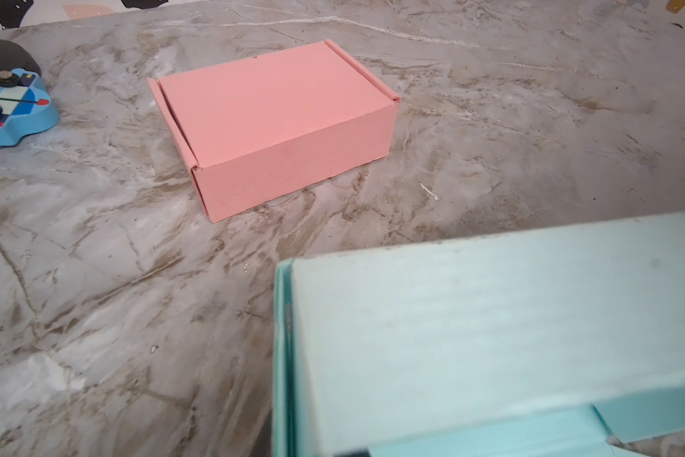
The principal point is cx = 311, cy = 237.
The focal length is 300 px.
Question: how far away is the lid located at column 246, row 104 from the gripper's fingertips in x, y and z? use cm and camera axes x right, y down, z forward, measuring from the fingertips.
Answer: (-4.1, -14.6, 11.3)

